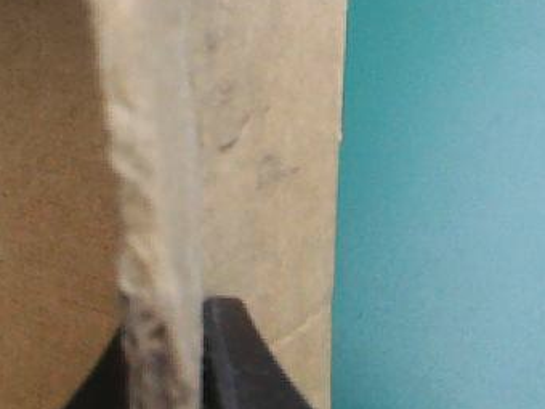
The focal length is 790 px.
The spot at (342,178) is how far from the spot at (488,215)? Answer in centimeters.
Just about 8.0 centimeters.
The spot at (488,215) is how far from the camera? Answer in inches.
17.6 inches, roughly.
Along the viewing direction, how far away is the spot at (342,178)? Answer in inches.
18.5 inches.
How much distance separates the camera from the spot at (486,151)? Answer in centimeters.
Roughly 45.9 centimeters.
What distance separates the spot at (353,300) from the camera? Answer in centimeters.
44.0 centimeters, roughly.
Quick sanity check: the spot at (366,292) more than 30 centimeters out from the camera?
Yes
